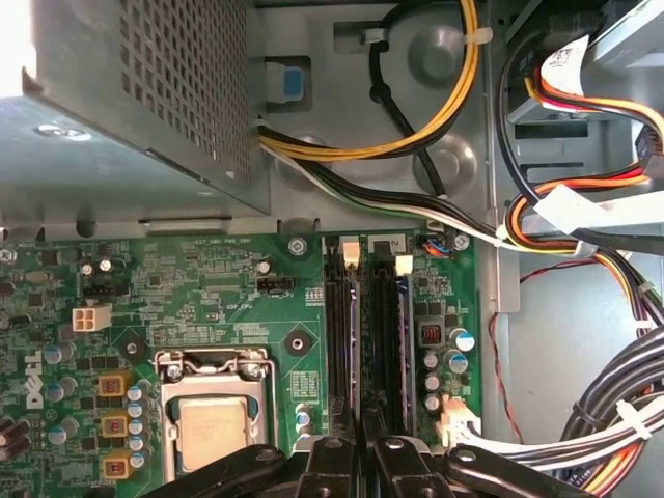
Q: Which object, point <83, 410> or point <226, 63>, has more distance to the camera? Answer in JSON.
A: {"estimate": "point <83, 410>"}
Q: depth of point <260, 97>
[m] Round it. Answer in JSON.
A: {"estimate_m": 0.18}
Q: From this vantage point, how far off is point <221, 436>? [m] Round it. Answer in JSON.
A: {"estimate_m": 0.18}
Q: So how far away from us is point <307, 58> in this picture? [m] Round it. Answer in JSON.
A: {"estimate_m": 0.19}
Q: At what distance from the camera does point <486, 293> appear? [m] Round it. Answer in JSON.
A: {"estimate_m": 0.19}
